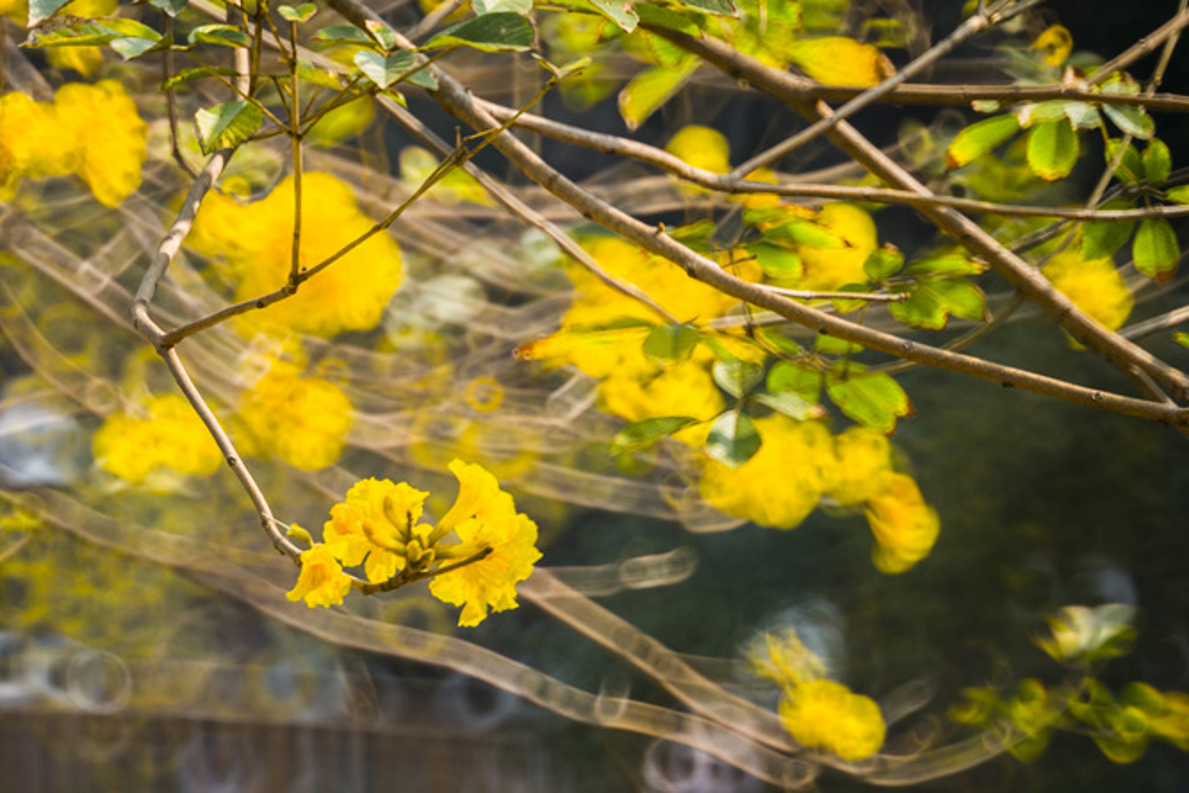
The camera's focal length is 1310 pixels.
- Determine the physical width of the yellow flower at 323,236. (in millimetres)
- 132 mm
